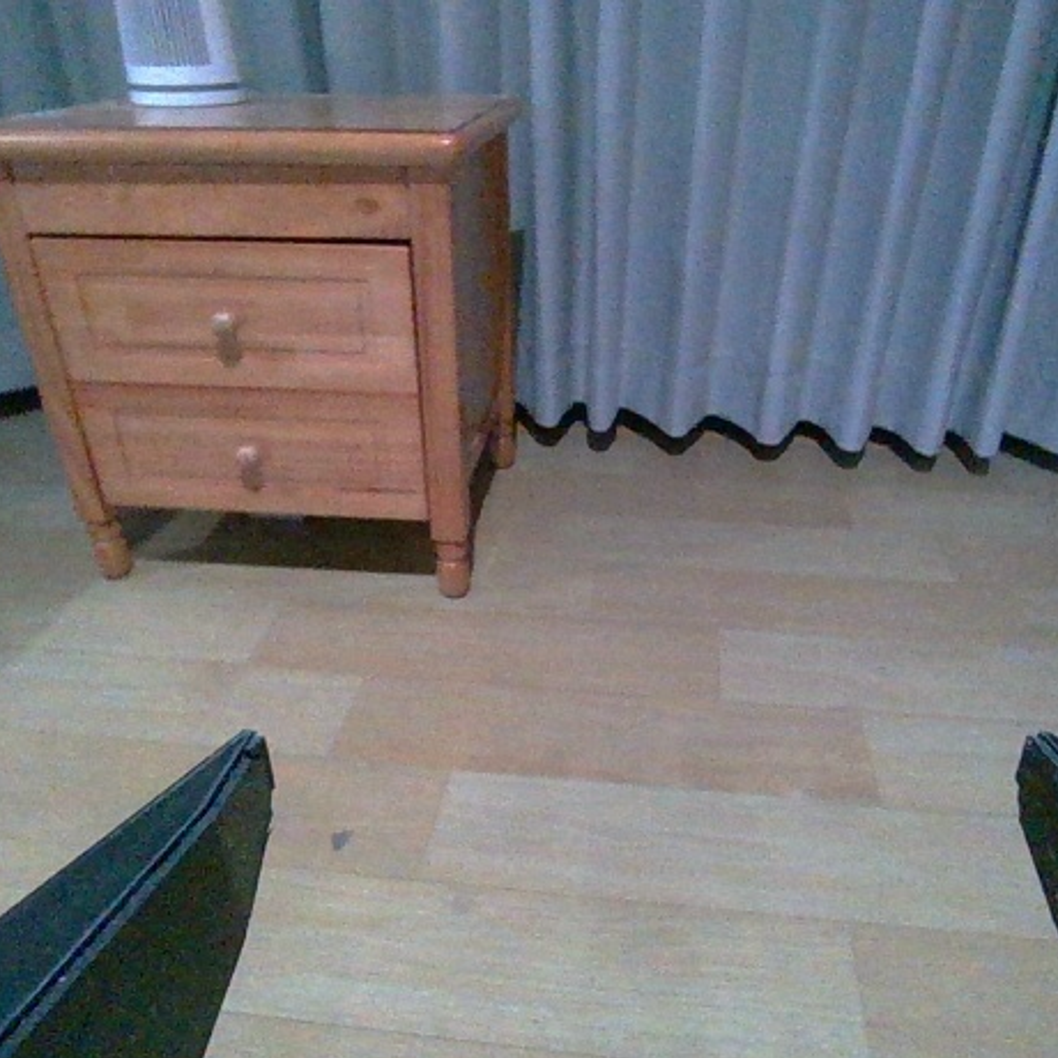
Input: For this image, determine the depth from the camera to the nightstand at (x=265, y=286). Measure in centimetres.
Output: It's about 84.7 centimetres away.
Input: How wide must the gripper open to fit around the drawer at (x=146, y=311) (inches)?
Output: 5.2 inches, roughly.
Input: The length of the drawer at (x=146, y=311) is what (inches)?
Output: It measures roughly 13.9 inches.
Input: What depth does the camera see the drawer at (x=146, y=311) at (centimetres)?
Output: Maybe 86.6 centimetres.
